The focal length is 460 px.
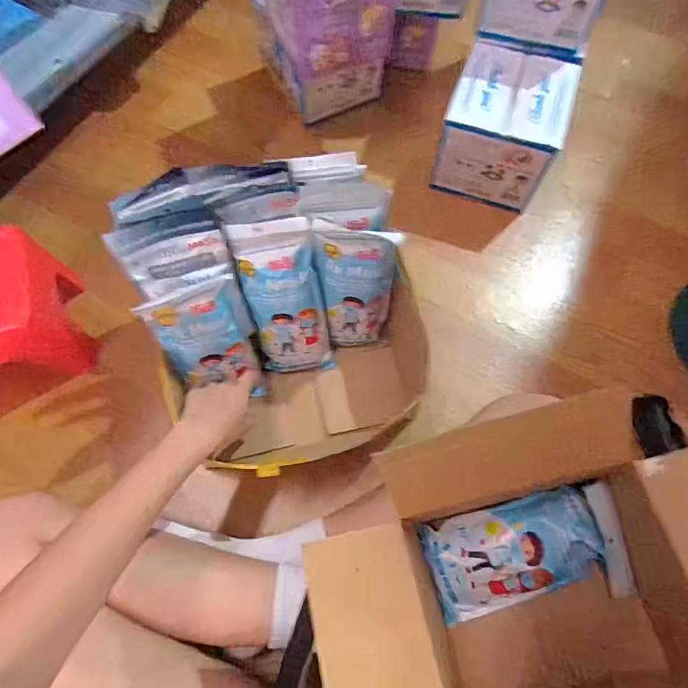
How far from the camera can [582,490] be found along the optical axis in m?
0.414

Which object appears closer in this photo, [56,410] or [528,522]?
[528,522]

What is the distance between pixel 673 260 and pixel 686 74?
1.393ft

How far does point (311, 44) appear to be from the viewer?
650mm

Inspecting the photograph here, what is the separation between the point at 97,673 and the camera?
16.21 inches

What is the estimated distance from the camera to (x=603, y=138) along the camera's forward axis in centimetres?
90.0

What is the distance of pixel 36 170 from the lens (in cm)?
77.5

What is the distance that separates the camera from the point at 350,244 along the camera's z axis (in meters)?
0.533

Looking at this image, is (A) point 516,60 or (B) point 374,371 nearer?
(B) point 374,371

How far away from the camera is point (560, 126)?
66.2cm

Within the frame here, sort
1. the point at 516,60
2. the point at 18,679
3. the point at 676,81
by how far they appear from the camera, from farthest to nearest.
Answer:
the point at 676,81 → the point at 516,60 → the point at 18,679

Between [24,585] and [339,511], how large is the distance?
0.334 m

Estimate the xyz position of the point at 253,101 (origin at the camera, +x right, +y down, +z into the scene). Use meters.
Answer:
(-0.160, -0.429, 0.823)

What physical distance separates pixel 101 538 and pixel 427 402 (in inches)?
16.78

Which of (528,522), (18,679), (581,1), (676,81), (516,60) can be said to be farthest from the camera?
(676,81)

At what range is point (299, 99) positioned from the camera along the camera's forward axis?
31.22 inches

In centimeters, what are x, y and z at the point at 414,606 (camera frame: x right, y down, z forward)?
(5.4, 20.0, 35.5)

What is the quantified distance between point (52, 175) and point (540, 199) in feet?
2.738

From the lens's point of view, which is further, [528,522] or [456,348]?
[456,348]

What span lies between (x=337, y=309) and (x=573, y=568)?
0.383 meters

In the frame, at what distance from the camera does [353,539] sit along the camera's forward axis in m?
0.369

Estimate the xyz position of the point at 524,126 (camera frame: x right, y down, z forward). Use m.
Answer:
(0.259, -0.311, 0.665)

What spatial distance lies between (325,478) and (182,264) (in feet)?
1.028
